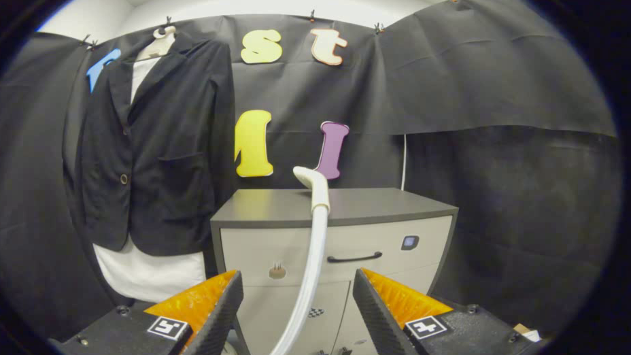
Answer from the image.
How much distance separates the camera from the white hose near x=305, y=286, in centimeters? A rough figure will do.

~28 centimeters

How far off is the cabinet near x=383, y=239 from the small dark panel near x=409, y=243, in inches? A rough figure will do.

~3 inches

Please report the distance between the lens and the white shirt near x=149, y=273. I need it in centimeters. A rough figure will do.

~34 centimeters

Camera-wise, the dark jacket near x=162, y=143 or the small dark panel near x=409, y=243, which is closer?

the dark jacket

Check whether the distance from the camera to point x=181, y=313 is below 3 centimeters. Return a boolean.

false

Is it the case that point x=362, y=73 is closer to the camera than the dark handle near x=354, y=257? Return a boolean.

false

